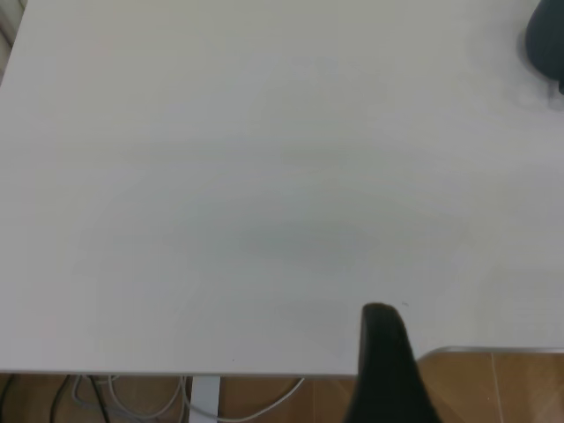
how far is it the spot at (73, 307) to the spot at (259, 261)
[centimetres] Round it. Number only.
17
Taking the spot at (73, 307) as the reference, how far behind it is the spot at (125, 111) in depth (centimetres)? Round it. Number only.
9
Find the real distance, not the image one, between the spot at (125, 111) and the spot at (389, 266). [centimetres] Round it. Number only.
31
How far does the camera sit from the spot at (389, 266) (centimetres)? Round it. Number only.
48
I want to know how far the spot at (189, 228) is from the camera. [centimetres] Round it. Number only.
50
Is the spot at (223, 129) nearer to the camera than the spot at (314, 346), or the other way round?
spot at (314, 346)
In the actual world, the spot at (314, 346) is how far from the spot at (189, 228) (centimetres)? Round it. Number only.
16
